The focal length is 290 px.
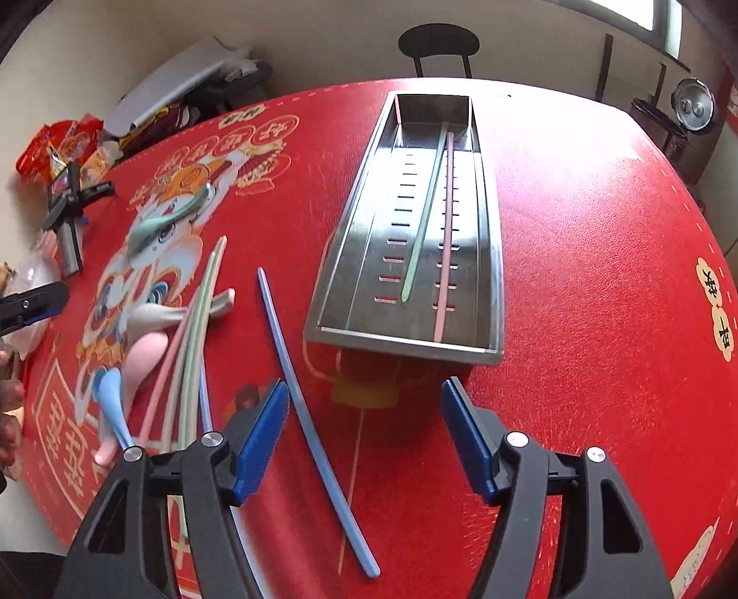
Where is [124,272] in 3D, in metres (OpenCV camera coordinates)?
(-0.305, -0.036, 0.270)

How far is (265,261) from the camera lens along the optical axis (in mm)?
227

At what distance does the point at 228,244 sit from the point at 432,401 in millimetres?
219

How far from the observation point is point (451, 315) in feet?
0.582

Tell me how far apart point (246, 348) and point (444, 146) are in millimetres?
259

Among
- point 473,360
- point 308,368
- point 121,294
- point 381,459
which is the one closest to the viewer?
point 473,360

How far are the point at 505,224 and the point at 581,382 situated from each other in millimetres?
130

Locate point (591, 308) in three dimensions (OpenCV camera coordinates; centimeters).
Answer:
(15.7, 0.5, 16.2)

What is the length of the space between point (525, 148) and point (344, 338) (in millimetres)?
278

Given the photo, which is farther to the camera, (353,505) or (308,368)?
(308,368)

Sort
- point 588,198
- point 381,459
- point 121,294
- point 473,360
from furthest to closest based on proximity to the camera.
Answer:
point 121,294
point 588,198
point 381,459
point 473,360

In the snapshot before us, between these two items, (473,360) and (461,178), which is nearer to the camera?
(473,360)

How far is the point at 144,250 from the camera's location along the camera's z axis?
278 mm

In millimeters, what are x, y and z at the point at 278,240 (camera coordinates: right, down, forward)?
(-77, -51, 236)

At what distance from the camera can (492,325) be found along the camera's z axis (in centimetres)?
12.9

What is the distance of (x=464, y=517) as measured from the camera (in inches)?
4.73

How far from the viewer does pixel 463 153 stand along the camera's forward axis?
0.252 meters

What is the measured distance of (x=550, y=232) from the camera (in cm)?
19.6

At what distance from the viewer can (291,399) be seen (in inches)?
6.72

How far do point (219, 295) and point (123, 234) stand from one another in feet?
0.973

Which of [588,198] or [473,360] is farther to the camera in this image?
[588,198]

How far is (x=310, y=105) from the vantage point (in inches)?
14.52

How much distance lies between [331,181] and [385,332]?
0.532 feet
